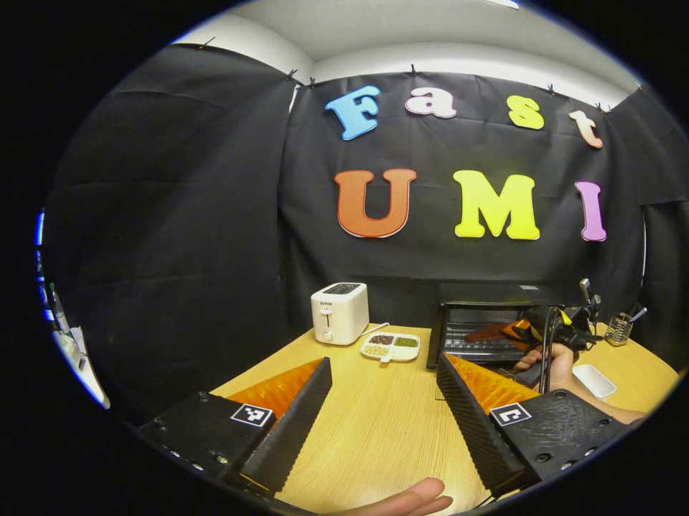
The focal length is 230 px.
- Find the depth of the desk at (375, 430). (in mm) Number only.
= 265
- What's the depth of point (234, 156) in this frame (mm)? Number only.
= 671
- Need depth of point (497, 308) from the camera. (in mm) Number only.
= 362
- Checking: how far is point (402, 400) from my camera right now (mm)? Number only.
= 344
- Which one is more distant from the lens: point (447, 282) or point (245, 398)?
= point (447, 282)
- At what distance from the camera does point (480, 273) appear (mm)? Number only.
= 695
